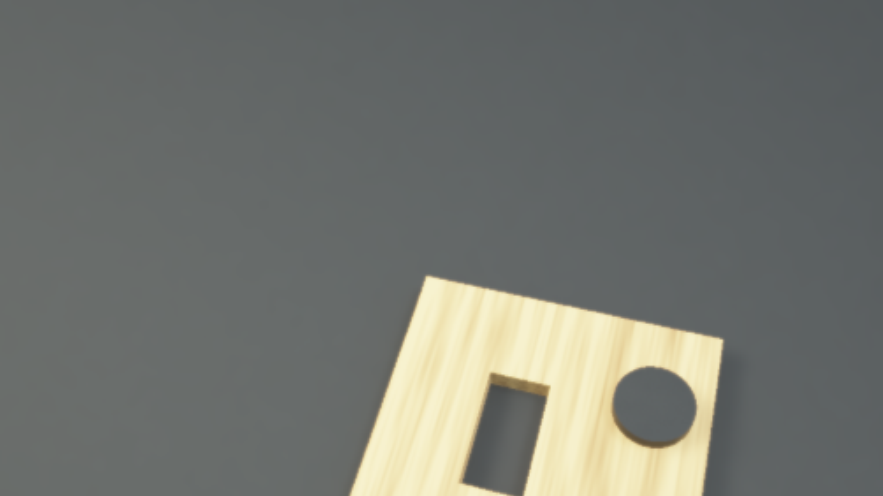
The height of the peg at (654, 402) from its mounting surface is 7 millimetres.
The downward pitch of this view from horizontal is 55°.
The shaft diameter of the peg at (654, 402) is 36 millimetres.
